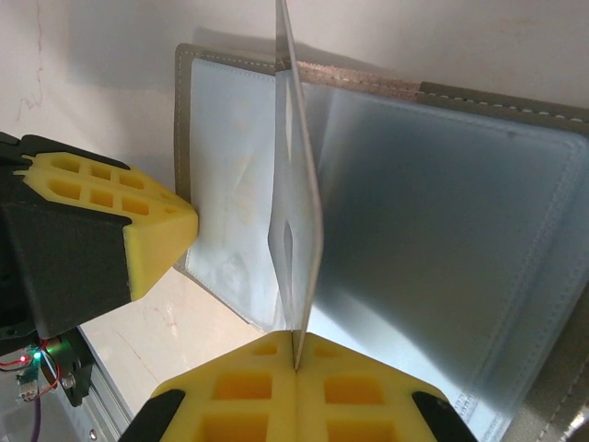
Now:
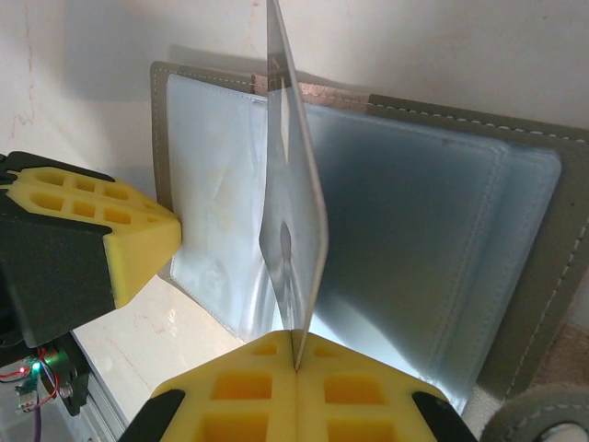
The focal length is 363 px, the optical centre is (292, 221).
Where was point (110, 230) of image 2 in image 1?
[130, 221]
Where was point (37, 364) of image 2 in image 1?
[38, 353]
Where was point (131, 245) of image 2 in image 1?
[152, 235]
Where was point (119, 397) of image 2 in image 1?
[124, 389]
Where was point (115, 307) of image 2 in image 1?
[131, 299]
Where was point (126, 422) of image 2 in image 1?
[130, 415]
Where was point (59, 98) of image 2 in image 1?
[70, 82]
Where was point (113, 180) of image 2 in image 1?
[128, 168]
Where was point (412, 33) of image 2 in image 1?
[474, 16]
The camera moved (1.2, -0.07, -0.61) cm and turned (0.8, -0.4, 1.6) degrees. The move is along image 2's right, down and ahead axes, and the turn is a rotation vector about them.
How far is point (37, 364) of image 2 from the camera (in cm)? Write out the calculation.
Match in image 1: (38, 353)
Lens distortion: small
Without the rotation = (38, 353) rotated by (-0.8, 0.4, -1.6) degrees = (44, 365)
Disparity in x = 44 - 37 = 7 px, too small to triangulate
Depth by eye ~ 34.7 cm
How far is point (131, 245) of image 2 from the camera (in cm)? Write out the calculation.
Match in image 1: (152, 235)
Lens distortion: small
Without the rotation = (152, 235) rotated by (-0.8, 0.4, -1.6) degrees = (155, 244)
Disparity in x = 155 - 131 = 24 px
Pixels from centre = 155 - 292 = -137 px
Depth = (focal length * move right - pixels from centre * move ahead) / disparity = (363 * 1.2 - (-137) * (-0.61)) / 24 = (435.6 - 83.57) / 24 = 352.03 / 24 = 14.7 cm
